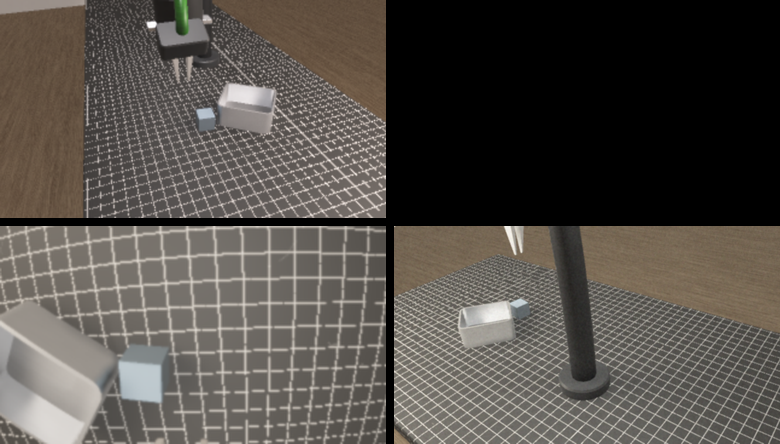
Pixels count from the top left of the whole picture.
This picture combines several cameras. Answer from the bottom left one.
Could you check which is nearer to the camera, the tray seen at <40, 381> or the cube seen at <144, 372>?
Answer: the cube
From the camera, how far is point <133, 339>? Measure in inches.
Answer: 10.0 in
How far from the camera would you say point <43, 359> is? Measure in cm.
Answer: 26.7 cm
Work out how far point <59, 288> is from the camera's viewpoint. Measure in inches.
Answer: 9.6 in
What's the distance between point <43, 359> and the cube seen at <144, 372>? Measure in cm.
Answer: 11.2 cm
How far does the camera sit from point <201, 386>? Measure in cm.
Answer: 26.3 cm
